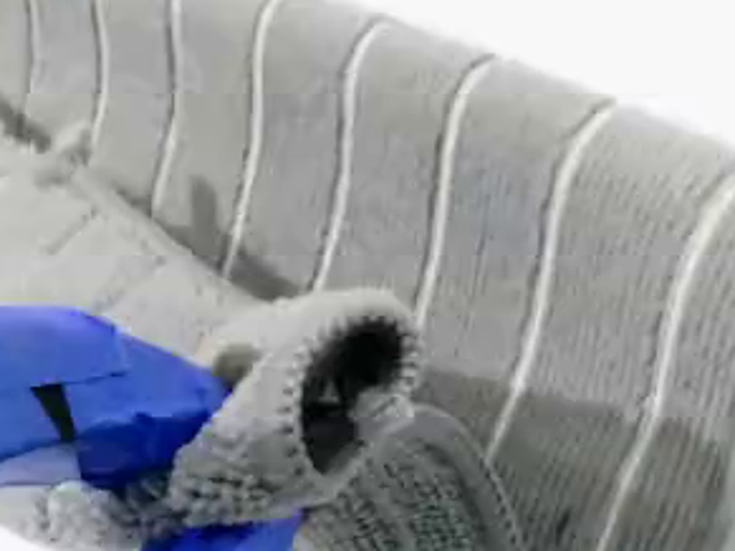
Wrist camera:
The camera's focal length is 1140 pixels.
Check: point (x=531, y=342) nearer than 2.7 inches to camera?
No.
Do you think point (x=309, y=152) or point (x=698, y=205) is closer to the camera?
Point (x=698, y=205).
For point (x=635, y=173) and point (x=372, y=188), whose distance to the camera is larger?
Point (x=372, y=188).
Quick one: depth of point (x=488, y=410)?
6.9 inches.
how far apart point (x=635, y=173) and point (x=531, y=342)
1.1 inches.
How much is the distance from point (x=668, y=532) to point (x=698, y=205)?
1.8 inches.
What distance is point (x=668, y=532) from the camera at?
6.3 inches.
